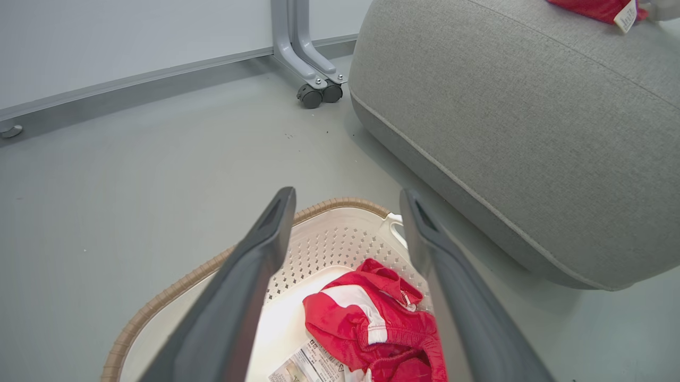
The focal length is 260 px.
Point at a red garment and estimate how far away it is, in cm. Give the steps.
Pixel: (379, 336)
Endpoints: (340, 361), (421, 311)
Size in the image = sqrt((421 - 340)**2 + (361 - 311)**2) = 95 px
Real size ~ 11.1 cm
Depth = focal length * real size / size in the image = 260 * 11.1 / 95 = 30.4 cm
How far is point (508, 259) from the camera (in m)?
0.46
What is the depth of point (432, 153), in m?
0.43
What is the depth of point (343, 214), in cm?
31.6
